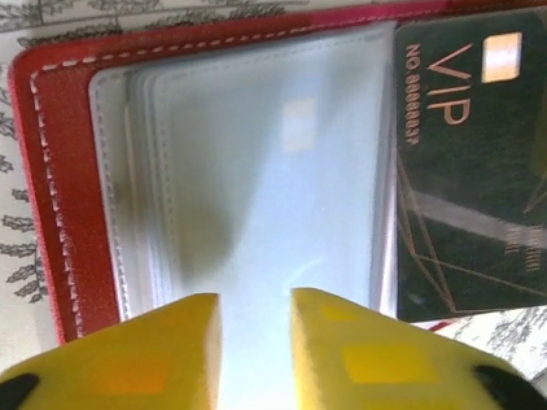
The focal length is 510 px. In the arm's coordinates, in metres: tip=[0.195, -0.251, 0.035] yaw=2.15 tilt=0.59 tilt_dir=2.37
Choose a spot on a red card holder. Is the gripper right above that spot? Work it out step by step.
Red card holder: at (51, 77)
Going straight down, the gripper lands at: (211, 271)
Offset right in the picture ≈ -0.025 m
Offset up in the picture ≈ 0.045 m
Picture right, in the arm's axes = (cos(yaw), sin(yaw)) = (cos(2.15), sin(2.15)) = (-0.547, 0.837)
Picture up, in the arm's axes = (-sin(yaw), cos(yaw)) = (-0.837, -0.547)
Move = offset right × picture right + offset up × picture up = -0.025 × (-0.547, 0.837) + 0.045 × (-0.837, -0.547) = (-0.024, -0.046) m
Target = tip + move = (0.195, -0.251) + (-0.024, -0.046) = (0.171, -0.297) m
Distance to move = √((-0.024)² + (-0.046)²) = 0.052 m
Lined up (within 0.02 m)? 0.052 ≥ 0.02, so no
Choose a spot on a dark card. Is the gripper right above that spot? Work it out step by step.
Dark card: at (499, 90)
Going straight down, the gripper lands at: (211, 271)
Offset right in the picture ≈ 0.073 m
Offset up in the picture ≈ 0.031 m
Picture right, in the arm's axes = (cos(yaw), sin(yaw)) = (cos(2.15), sin(2.15)) = (-0.547, 0.837)
Picture up, in the arm's axes = (-sin(yaw), cos(yaw)) = (-0.837, -0.547)
Move = offset right × picture right + offset up × picture up = 0.073 × (-0.547, 0.837) + 0.031 × (-0.837, -0.547) = (-0.066, 0.044) m
Target = tip + move = (0.195, -0.251) + (-0.066, 0.044) = (0.129, -0.207) m
Distance to move = √((-0.066)² + 0.044²) = 0.079 m
Lined up (within 0.02 m)? 0.079 ≥ 0.02, so no
